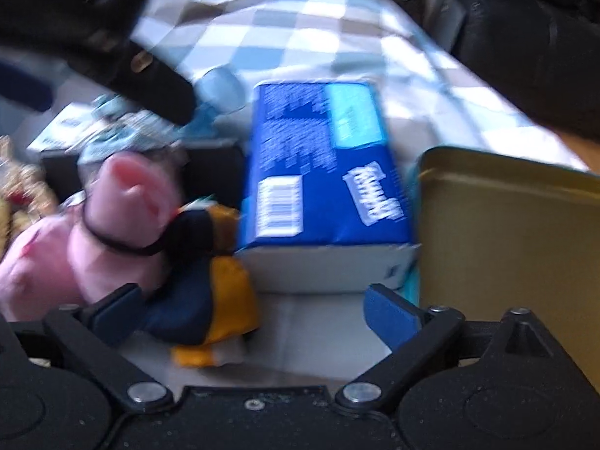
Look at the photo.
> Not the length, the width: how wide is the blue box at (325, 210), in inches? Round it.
4 inches
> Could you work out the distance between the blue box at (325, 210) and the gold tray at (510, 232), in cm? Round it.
17 centimetres
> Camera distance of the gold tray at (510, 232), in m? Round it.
0.24 metres
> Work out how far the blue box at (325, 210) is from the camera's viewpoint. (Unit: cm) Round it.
19 centimetres
